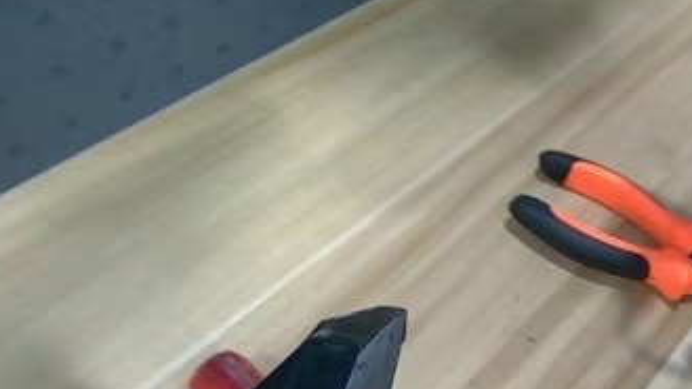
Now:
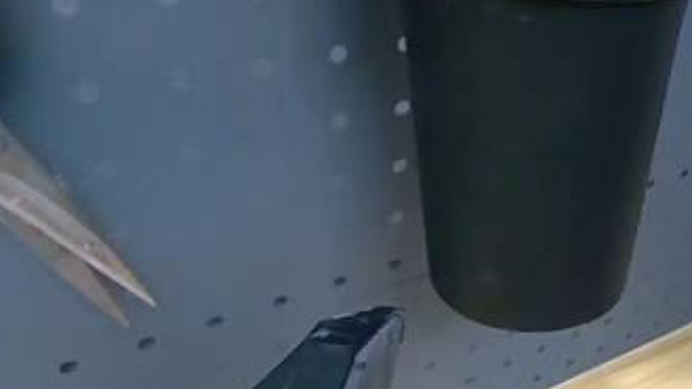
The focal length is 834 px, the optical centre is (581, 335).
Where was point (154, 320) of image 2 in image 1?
out of view
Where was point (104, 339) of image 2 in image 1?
out of view
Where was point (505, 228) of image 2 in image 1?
out of view
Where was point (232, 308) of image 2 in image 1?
out of view
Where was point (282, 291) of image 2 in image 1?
out of view
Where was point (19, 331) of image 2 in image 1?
out of view
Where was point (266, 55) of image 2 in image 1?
out of view
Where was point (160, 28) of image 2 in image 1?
out of view
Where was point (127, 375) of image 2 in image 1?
out of view
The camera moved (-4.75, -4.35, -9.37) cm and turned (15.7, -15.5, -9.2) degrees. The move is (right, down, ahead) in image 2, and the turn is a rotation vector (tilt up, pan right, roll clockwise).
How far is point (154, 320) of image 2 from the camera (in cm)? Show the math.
Match in image 1: out of view, so can't triangulate
Estimated depth ≈ 27.2 cm
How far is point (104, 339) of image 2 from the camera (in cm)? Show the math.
Match in image 1: out of view, so can't triangulate
Estimated depth ≈ 26.4 cm
